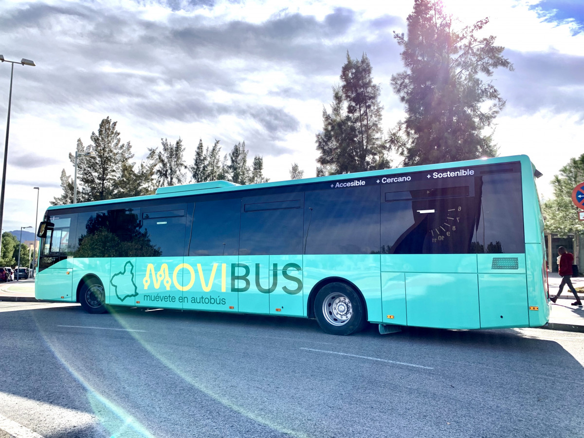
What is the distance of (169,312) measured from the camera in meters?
13.4

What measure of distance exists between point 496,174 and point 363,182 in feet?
7.93

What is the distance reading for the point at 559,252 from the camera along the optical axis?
14164 mm

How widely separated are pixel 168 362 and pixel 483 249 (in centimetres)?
536

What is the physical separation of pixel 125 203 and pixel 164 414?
917 cm

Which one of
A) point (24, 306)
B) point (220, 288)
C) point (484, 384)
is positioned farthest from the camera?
point (24, 306)

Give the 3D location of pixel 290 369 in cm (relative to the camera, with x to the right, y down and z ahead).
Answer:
(-2, 200, 588)

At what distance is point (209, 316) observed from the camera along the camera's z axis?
1227 centimetres

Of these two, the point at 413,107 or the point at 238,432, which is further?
the point at 413,107

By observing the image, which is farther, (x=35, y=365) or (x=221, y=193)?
(x=221, y=193)

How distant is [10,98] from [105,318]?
63.3 feet

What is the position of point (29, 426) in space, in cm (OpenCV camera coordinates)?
(-229, 181, 386)

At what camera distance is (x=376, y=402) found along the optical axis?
14.8 feet

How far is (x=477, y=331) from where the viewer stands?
9727 mm

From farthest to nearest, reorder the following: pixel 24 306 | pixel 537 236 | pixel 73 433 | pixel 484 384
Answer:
pixel 24 306 > pixel 537 236 > pixel 484 384 > pixel 73 433

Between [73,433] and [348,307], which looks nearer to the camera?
[73,433]

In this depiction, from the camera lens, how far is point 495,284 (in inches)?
288

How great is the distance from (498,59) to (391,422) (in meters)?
26.4

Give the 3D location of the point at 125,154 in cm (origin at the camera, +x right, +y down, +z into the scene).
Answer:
(-1531, -599, 4069)

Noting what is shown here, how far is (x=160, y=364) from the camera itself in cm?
609

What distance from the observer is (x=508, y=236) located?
7.29 meters

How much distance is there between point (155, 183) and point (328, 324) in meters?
38.5

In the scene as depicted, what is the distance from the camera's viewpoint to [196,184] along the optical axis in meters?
11.4
